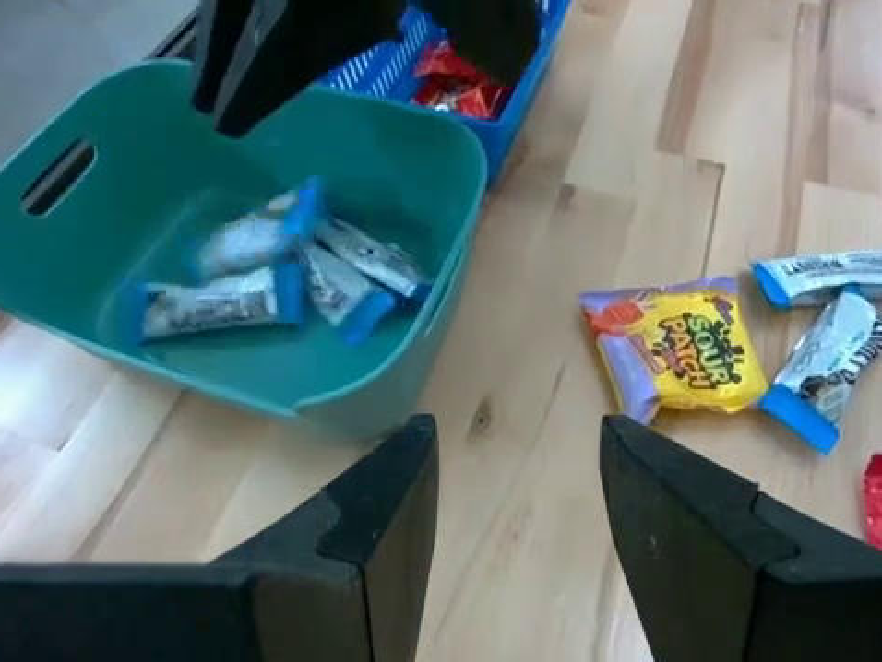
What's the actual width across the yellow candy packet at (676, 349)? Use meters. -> ~0.070 m
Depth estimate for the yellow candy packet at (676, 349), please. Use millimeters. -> ~273 mm
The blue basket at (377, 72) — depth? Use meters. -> ~0.368 m
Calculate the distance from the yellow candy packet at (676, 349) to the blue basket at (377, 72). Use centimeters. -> ~24.6 cm
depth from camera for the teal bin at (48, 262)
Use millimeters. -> ~279 mm
